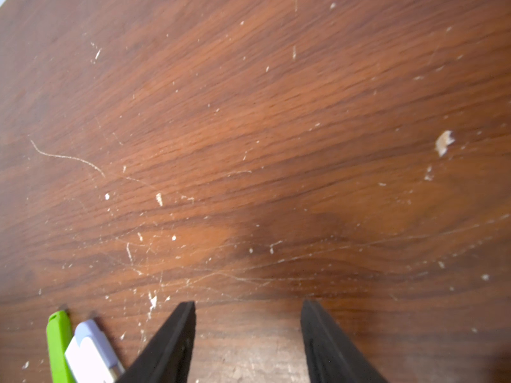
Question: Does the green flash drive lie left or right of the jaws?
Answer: Should be left.

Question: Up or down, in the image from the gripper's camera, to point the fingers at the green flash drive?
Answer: Down, in the image.

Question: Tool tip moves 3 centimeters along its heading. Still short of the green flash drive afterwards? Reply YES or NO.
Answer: YES

